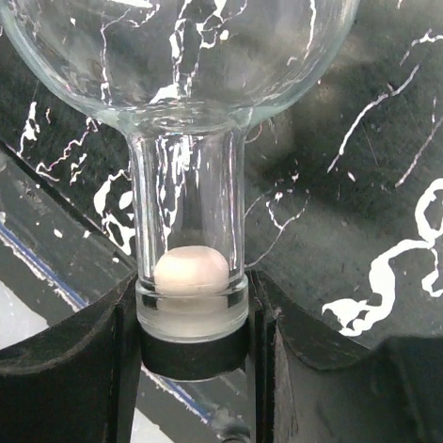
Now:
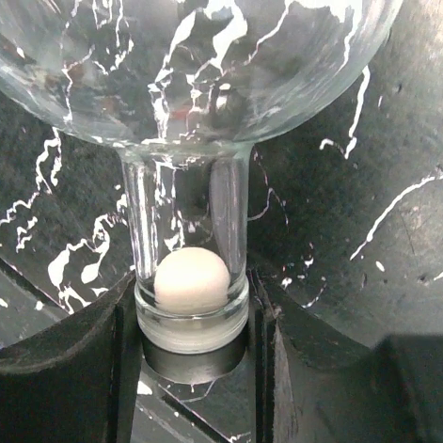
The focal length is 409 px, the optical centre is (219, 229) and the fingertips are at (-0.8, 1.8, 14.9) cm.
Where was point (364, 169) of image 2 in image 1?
[332, 91]
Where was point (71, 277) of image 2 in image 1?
[112, 205]
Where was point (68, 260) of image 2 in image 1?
[109, 189]
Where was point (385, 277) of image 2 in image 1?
[356, 187]
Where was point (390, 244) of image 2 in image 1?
[358, 155]
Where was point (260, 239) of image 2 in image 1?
[256, 157]
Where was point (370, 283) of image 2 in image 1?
[344, 193]
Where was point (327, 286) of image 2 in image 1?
[311, 197]
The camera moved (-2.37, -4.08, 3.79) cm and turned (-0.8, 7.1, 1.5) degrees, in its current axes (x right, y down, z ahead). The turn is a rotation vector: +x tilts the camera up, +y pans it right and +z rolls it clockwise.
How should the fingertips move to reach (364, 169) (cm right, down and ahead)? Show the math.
Match in image 1: (332, 91)
Lens distortion: small
Corrected for the turn = (332, 91) rotated by (0.8, -7.1, -1.5) degrees = (276, 86)
Disparity in x = 276 − 364 = -88 px
Pixels from centre = 276 − 219 = 57 px
Depth = (focal length × move right − pixels from centre × move ahead) / disparity = (409 × (-2.37) − 57 × 3.79) / (-88) = (-969.33 − 216.03) / (-88) = -1185.36 / (-88) = 13.5 cm
Right of the camera = (x − centre x) × depth / focal length = (364 − 219) × 13.5 / 409 = 4.8 cm
Down from the camera = (y − centre y) × depth / focal length = (169 − 229) × 13.5 / 409 = -2.0 cm
Offset = (right, down, depth) − fingertips = (4.8, -2.0, 13.5) − (-0.8, 1.8, 14.9) = (5.6, -3.8, -1.4) cm
If I closed now, would that point be between the fingertips? no
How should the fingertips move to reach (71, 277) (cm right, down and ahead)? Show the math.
Match in image 1: (112, 205)
Lens distortion: small
Corrected for the turn = (112, 205) rotated by (0.8, -7.1, -1.5) degrees = (55, 202)
Disparity in y = 202 − 277 = -75 px
Pixels from centre = 202 − 229 = -27 px
Depth = (focal length × move down − pixels from centre × move ahead) / disparity = (409 × (-4.08) − (-27) × 3.79) / (-75) = (-1668.72 − (-102.33)) / (-75) = -1566.39 / (-75) = 20.9 cm
Right of the camera = (x − centre x) × depth / focal length = (71 − 219) × 20.9 / 409 = -7.6 cm
Down from the camera = (y − centre y) × depth / focal length = (277 − 229) × 20.9 / 409 = 2.5 cm
Offset = (right, down, depth) − fingertips = (-7.6, 2.5, 20.9) − (-0.8, 1.8, 14.9) = (-6.8, 0.7, 6.0) cm
If I closed now, would that point be between the fingertips? no
